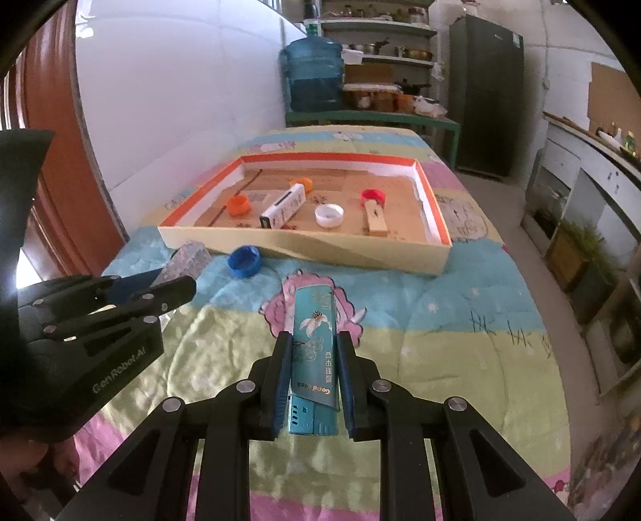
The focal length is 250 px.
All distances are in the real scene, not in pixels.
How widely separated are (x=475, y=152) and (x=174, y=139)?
217.9cm

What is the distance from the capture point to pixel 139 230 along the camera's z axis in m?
0.302

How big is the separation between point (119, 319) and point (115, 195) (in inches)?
12.15

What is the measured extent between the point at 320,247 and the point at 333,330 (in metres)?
0.101

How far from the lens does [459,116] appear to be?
145.9 centimetres

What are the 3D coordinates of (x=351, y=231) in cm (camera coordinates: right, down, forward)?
(3.6, -4.4, 25.5)

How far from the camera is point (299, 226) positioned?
26.6cm

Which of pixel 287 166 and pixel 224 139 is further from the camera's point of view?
pixel 224 139

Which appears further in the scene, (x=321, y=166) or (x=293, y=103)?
(x=293, y=103)

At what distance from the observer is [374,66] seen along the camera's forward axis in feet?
2.809

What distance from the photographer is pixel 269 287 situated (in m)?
0.206

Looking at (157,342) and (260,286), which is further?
(260,286)

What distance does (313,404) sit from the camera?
9.8 cm

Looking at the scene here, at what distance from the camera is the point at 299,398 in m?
0.101

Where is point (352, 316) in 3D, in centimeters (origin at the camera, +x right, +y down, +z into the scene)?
(2.6, 3.1, 18.1)

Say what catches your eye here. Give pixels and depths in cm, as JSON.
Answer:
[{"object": "pink cartoon sheep", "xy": [348, 308], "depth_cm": 18.5}, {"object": "teal lighter", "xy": [314, 340], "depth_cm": 11.9}]

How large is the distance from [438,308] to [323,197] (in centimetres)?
19.9

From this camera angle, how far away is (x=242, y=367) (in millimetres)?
155
